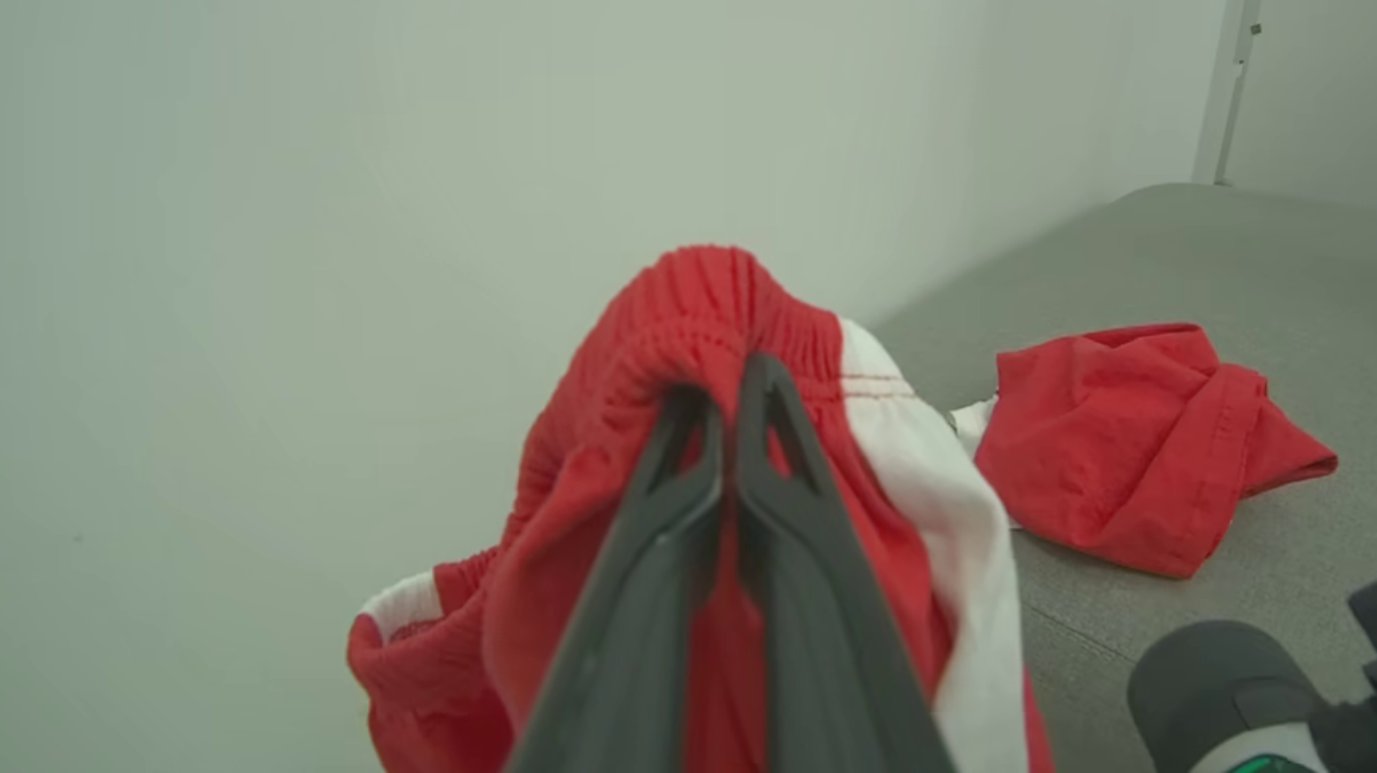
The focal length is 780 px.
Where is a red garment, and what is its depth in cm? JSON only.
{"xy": [1140, 432], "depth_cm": 47.8}
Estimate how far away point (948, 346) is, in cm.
74.8
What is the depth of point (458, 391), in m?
0.539
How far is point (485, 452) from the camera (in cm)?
57.2
